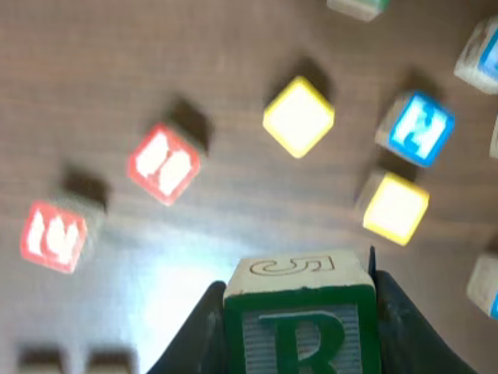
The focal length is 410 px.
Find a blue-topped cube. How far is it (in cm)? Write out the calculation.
Pixel: (415, 129)
Endpoints: (400, 155), (433, 100)
Size in pixels = sqrt((433 - 400)^2 + (155 - 100)^2) = 64 px
True size ≈ 3.6 cm
Depth = focal length * true size / size in pixels = 410 * 3.6 / 64 = 23.1 cm
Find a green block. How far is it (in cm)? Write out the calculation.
Pixel: (299, 297)
Endpoints: (226, 329), (375, 319)
Size in pixels = sqrt((375 - 226)^2 + (329 - 319)^2) = 149 px
True size ≈ 2.7 cm
Depth = focal length * true size / size in pixels = 410 * 2.7 / 149 = 7.4 cm
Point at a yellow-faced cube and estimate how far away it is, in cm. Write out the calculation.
Pixel: (299, 113)
Endpoints: (276, 140), (321, 95)
Size in pixels = sqrt((321 - 276)^2 + (140 - 95)^2) = 64 px
True size ≈ 3.5 cm
Depth = focal length * true size / size in pixels = 410 * 3.5 / 64 = 22.4 cm
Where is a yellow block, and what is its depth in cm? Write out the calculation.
Pixel: (398, 206)
Endpoints: (382, 236), (409, 183)
Size in pixels = sqrt((409 - 382)^2 + (236 - 183)^2) = 59 px
True size ≈ 3.5 cm
Depth = focal length * true size / size in pixels = 410 * 3.5 / 59 = 24.3 cm
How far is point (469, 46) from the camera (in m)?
0.252
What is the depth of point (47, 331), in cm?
26.7
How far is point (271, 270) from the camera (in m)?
0.085
